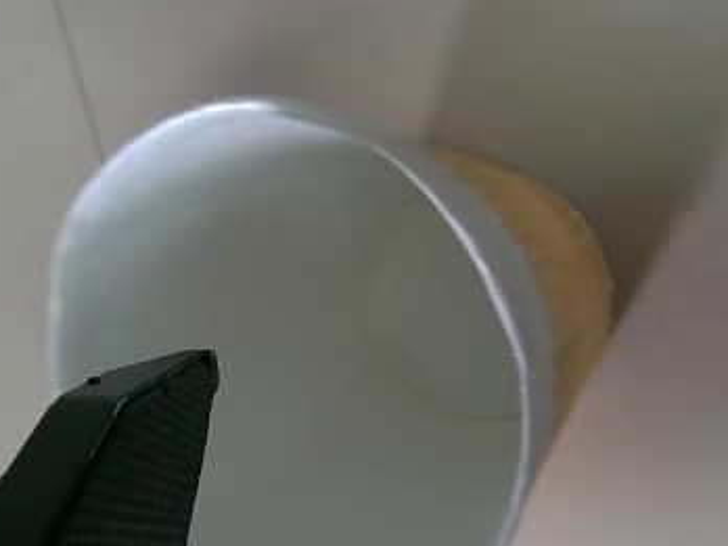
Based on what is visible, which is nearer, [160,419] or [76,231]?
[160,419]

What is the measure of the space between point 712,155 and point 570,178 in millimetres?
29

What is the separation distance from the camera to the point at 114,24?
234 millimetres

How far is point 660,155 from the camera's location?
0.170 meters

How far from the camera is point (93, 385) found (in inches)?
3.42

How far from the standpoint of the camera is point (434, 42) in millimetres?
190

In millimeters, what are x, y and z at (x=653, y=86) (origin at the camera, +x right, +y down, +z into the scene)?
(59, -38, 168)

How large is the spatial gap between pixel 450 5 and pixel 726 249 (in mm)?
80

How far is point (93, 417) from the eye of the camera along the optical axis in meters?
0.074

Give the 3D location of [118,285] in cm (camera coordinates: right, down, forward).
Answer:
(-3.9, 0.2, 13.5)

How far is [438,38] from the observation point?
189 millimetres

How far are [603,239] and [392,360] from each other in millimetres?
54

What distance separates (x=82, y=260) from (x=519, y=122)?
0.099 meters

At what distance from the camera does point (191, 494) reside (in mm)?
95

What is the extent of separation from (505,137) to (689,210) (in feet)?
0.141

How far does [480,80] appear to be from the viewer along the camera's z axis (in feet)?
0.611

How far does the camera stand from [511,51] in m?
0.182

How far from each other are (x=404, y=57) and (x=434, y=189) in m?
0.098

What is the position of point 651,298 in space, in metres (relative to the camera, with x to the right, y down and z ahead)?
(0.061, 0.005, 0.173)
